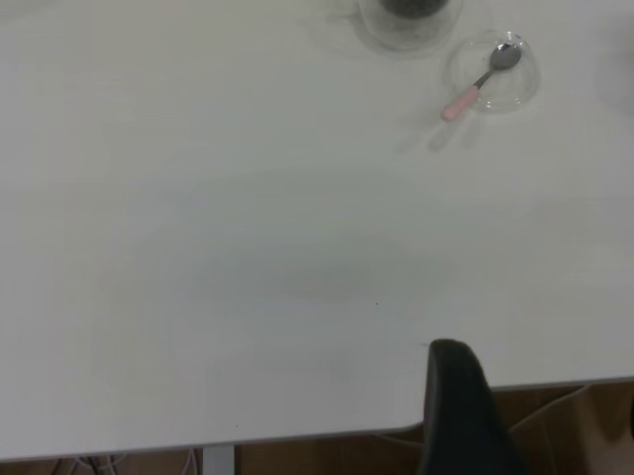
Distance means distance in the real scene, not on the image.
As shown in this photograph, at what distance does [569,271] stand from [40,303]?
42.9 centimetres

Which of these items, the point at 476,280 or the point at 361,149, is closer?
the point at 476,280

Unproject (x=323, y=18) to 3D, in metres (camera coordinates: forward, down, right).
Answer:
(0.621, -0.231, 0.000)

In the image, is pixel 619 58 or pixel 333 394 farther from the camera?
pixel 619 58

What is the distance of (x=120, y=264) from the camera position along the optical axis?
50.8 cm

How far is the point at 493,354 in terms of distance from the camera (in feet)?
1.536

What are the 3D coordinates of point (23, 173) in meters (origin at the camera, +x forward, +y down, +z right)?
(0.549, -0.064, -0.269)

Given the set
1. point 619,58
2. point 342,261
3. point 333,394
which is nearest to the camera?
point 333,394

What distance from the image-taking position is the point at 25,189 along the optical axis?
1.778 feet

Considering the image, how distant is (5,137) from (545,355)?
0.509m

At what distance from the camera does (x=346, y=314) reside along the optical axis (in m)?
0.485

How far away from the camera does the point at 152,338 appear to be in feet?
1.575

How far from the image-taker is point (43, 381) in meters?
0.468

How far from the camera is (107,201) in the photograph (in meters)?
0.535

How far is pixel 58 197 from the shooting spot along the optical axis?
53.8 cm

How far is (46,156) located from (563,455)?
1.106m

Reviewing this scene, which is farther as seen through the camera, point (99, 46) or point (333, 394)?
point (99, 46)

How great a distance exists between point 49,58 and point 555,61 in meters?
0.494

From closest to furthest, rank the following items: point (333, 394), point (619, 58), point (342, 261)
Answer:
point (333, 394) < point (342, 261) < point (619, 58)

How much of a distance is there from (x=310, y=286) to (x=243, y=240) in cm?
7.1

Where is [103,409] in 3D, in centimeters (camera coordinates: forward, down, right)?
(45.8, 12.3, -16.5)

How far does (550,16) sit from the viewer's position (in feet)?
2.007

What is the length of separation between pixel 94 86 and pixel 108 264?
0.193 meters
